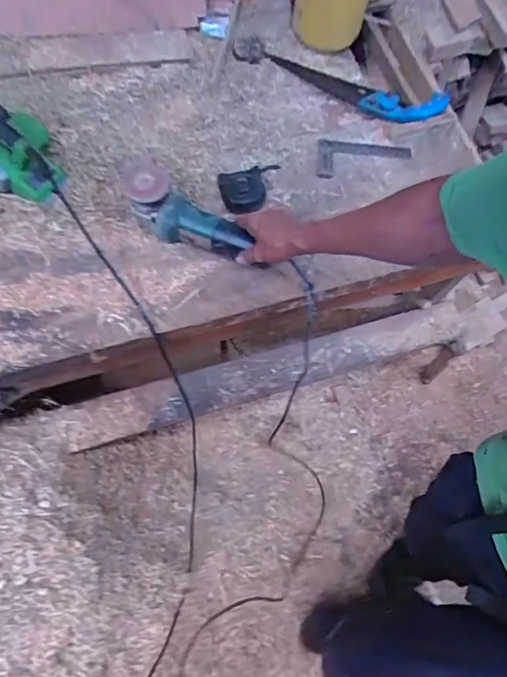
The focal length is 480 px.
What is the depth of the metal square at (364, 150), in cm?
98.7
